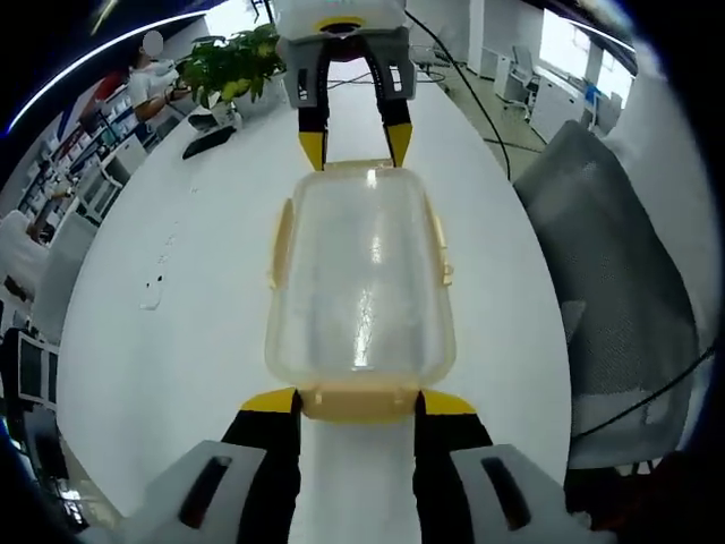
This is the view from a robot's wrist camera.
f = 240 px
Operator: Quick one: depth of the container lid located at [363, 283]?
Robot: 8.1 in from the camera.
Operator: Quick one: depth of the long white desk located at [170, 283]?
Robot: 11.4 in from the camera.
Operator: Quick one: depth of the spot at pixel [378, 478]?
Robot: 6.6 in from the camera.
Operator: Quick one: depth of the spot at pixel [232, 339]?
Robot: 9.6 in from the camera.
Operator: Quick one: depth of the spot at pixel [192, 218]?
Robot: 13.8 in from the camera.
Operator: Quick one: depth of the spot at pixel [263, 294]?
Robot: 10.5 in from the camera.
